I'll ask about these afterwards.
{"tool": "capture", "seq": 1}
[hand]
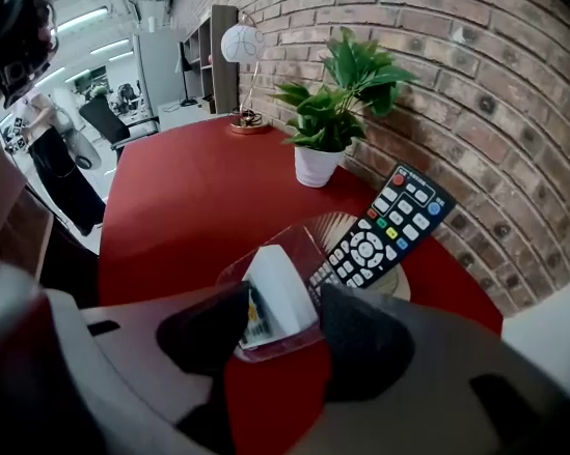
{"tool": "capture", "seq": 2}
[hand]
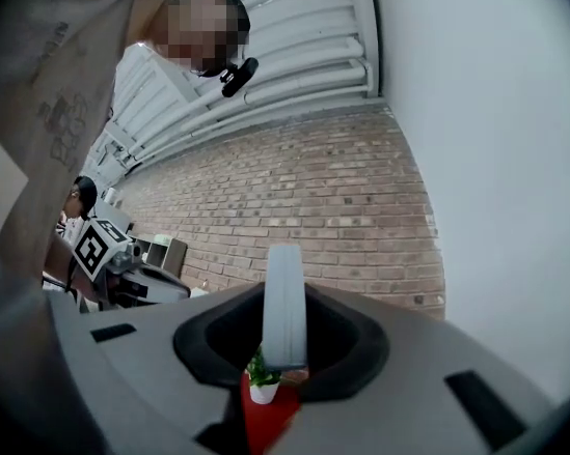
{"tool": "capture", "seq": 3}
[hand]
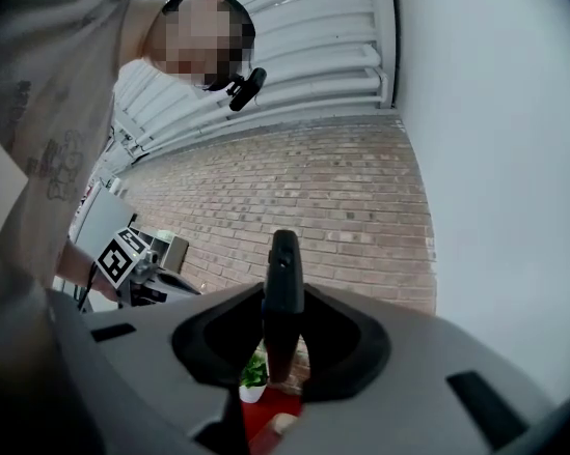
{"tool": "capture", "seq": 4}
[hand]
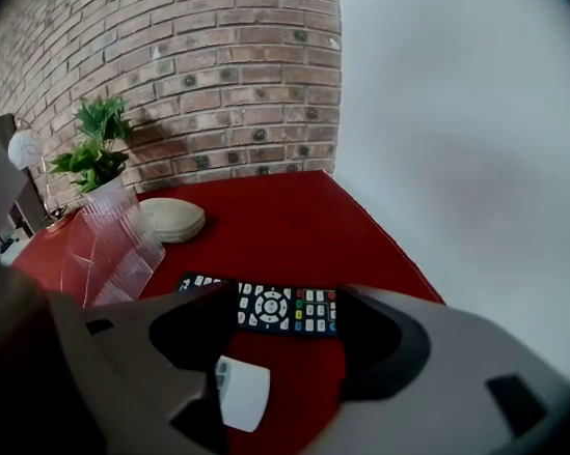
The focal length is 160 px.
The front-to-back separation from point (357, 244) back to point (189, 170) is twenty centimetres.
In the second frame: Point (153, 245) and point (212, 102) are one hundred forty-five centimetres apart.
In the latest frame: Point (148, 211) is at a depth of twenty-one centimetres.
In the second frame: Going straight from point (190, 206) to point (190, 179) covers thirty-seven centimetres.
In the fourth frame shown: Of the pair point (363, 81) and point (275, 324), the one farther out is point (363, 81).
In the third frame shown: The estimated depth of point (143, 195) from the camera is one hundred sixty-eight centimetres.
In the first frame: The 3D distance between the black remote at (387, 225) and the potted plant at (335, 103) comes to twenty-three centimetres.
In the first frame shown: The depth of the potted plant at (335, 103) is twenty-one centimetres.
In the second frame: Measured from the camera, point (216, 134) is one hundred fifty-three centimetres away.
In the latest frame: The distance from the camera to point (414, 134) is twenty-one centimetres.
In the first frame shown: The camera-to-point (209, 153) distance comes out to forty centimetres.
